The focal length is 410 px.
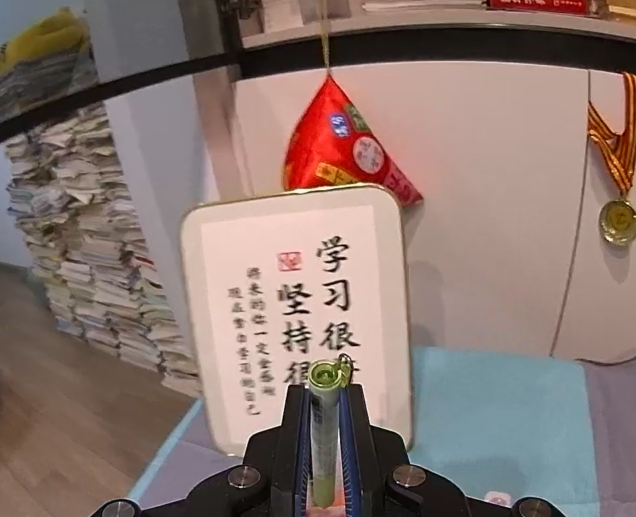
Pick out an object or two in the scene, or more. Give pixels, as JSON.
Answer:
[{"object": "green pen", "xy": [325, 435]}]

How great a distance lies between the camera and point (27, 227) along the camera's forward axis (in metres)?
1.236

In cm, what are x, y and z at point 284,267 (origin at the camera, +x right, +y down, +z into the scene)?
(-2.8, 0.7, 34.2)

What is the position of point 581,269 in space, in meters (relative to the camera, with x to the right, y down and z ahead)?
(0.389, 0.009, 0.520)

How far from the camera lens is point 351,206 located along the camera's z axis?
0.330m

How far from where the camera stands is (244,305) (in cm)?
35.0

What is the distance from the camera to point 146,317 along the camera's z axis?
111.6 cm

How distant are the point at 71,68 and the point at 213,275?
3.829ft

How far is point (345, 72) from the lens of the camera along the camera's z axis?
52.9 cm

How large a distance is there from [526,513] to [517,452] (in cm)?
32.7

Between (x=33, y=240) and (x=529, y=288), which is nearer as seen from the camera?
(x=529, y=288)

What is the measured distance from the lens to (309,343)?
0.344 metres

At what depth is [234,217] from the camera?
34.5 centimetres

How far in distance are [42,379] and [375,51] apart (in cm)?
158.0

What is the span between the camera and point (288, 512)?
6.8 centimetres

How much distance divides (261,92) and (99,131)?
0.452 metres

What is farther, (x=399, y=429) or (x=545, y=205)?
(x=545, y=205)

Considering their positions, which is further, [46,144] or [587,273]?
[46,144]
